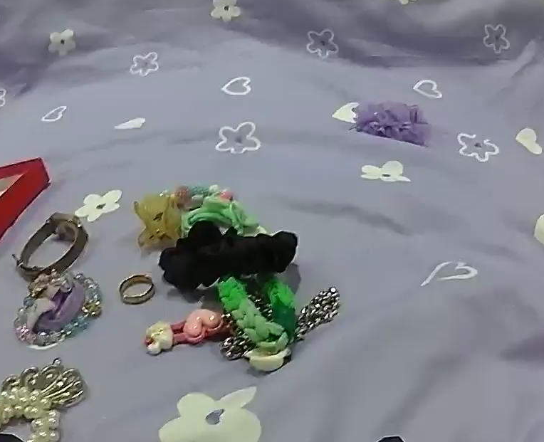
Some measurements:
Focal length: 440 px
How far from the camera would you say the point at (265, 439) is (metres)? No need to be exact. 0.16m.
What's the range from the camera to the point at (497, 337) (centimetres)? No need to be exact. 20cm.
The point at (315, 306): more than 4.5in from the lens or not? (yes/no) Yes.
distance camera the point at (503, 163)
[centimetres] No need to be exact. 38cm.
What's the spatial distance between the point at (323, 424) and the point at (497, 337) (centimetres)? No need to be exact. 11cm.
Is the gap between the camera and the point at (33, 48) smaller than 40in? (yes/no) Yes.
